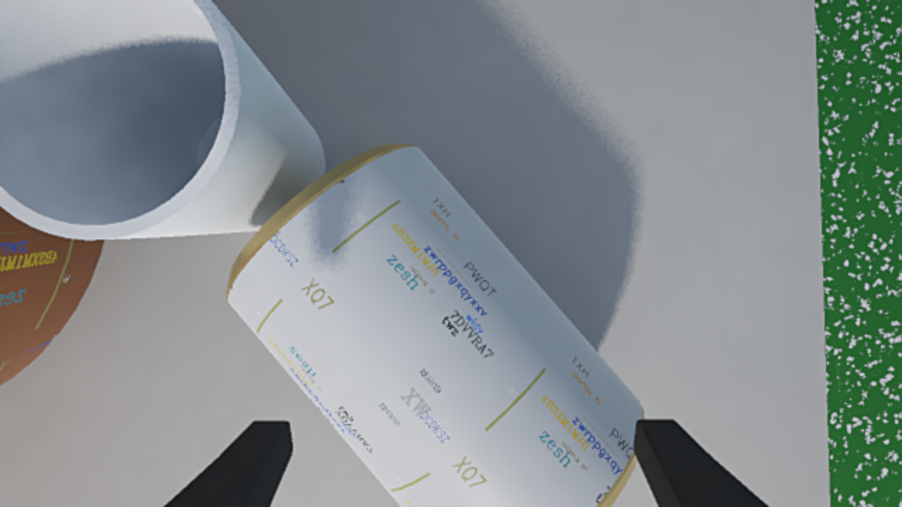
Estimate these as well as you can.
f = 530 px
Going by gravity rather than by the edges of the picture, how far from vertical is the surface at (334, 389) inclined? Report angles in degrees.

54°

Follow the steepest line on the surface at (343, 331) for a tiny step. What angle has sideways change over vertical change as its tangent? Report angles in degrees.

78°

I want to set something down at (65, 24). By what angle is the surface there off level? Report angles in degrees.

86°

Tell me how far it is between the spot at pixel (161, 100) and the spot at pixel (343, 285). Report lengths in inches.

3.9 inches

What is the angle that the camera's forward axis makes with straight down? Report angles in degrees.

2°

